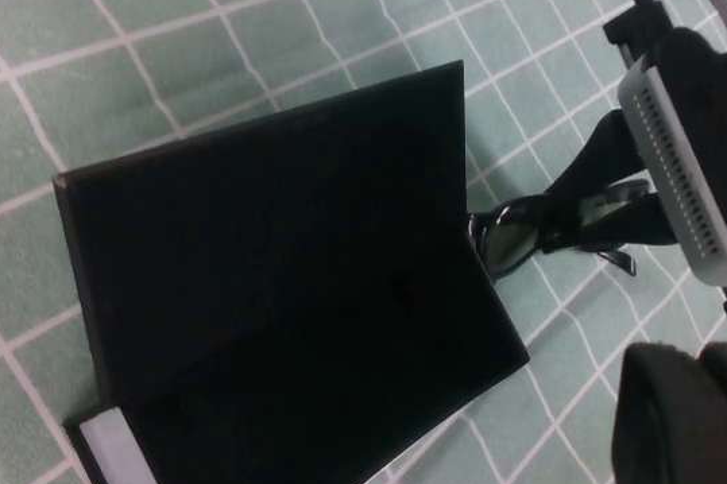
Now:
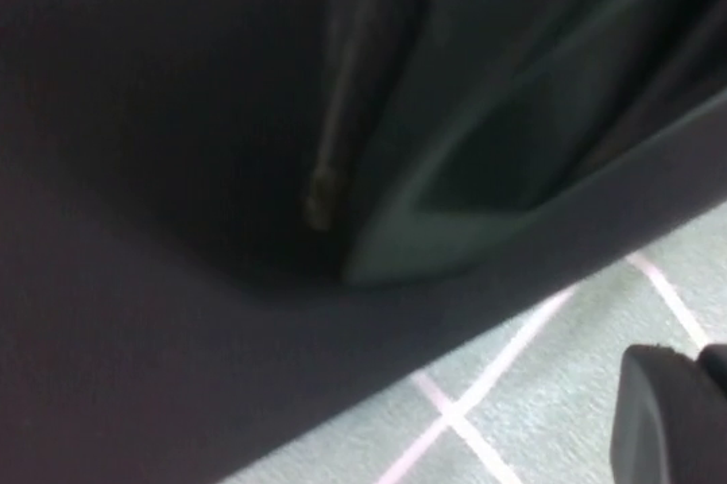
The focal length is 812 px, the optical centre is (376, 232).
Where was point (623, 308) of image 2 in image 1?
out of view
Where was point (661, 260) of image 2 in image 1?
out of view
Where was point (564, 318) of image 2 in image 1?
out of view
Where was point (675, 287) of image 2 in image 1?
out of view
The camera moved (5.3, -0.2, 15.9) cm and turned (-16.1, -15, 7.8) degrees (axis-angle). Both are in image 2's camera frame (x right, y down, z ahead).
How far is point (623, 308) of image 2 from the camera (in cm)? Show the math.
Match in image 1: out of view, so can't triangulate
Estimated depth ≈ 13.6 cm
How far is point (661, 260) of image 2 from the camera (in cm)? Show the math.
Match in image 1: out of view, so can't triangulate
Estimated depth ≈ 14.0 cm
